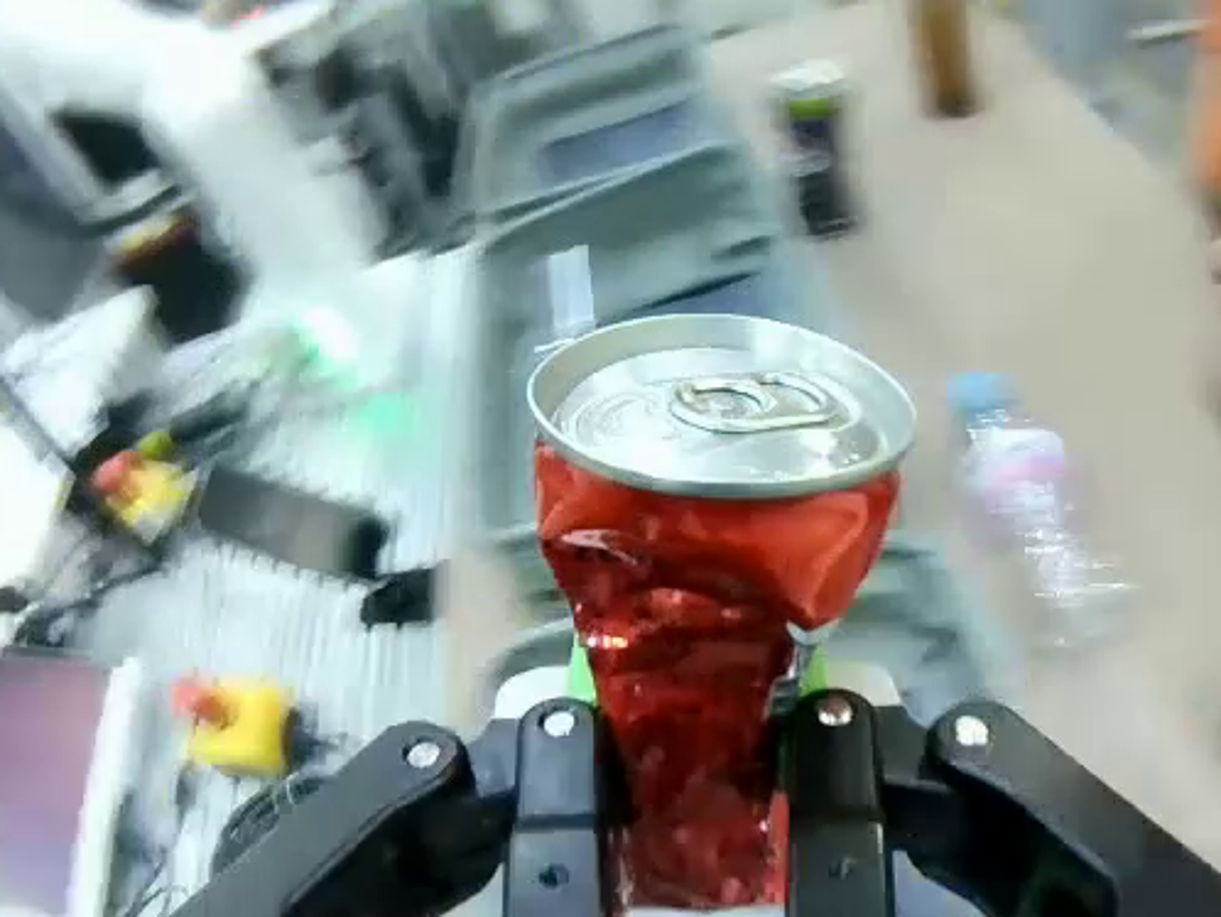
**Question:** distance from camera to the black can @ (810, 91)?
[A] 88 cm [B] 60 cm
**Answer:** [B] 60 cm

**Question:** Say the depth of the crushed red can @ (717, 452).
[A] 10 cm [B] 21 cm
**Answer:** [A] 10 cm

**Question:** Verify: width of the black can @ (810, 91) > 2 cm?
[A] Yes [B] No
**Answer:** [A] Yes

